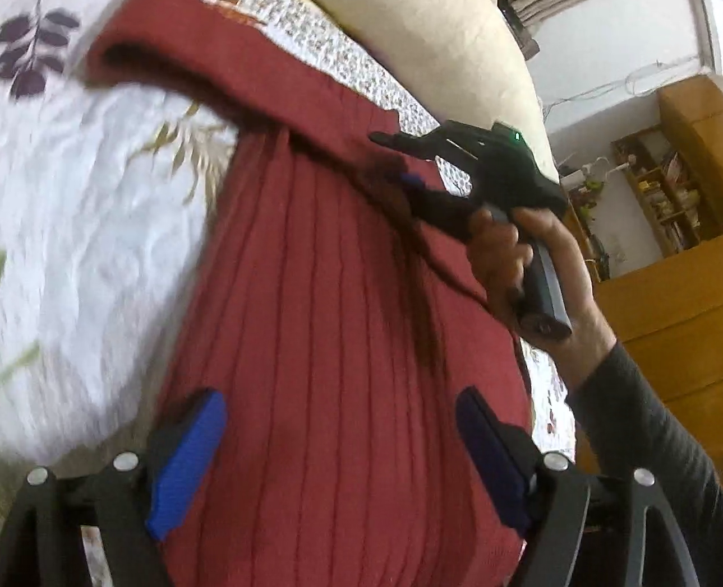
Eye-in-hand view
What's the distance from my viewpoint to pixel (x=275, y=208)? 19.1 centimeters.
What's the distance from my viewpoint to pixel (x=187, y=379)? 11.6 centimeters.
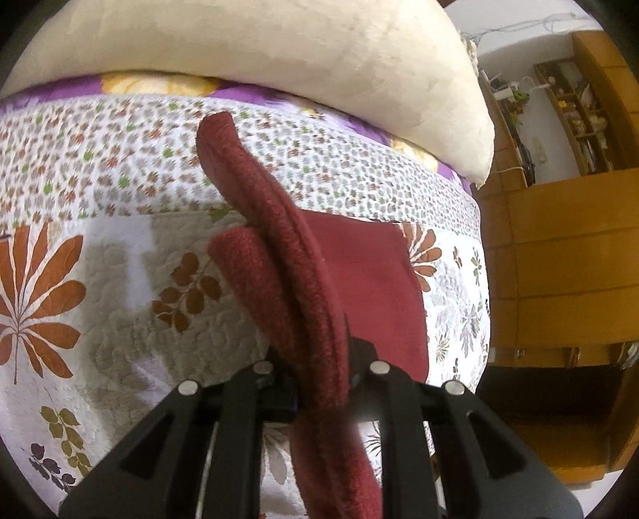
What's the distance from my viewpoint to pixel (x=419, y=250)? 46.8 centimeters.
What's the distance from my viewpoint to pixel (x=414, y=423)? 5.2 centimeters.
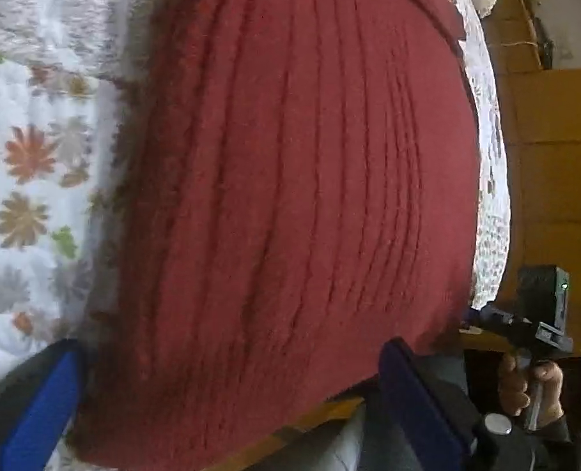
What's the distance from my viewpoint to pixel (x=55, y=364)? 8.9 centimeters.
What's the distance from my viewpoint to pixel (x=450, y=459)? 7.8 centimeters.
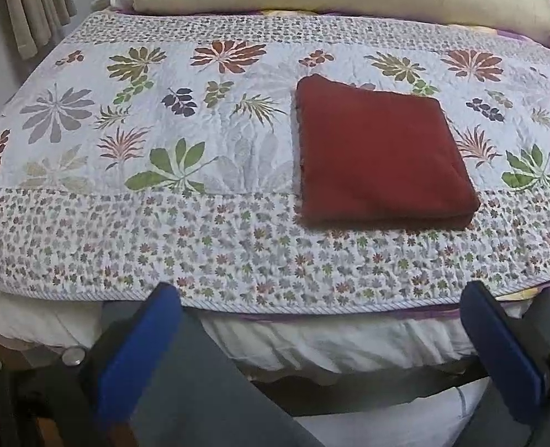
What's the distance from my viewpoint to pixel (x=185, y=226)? 42.7 centimeters.
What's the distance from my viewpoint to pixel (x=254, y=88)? 59.1 centimeters.
